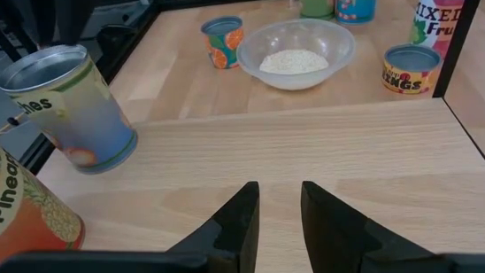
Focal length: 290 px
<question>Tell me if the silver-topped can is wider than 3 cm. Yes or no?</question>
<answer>yes</answer>
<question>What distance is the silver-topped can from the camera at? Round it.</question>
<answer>about 21 cm</answer>
